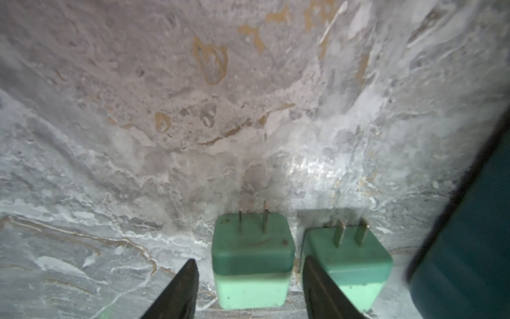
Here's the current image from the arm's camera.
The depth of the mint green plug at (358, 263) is 90 millimetres.
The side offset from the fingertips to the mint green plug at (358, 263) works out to 54 millimetres right.
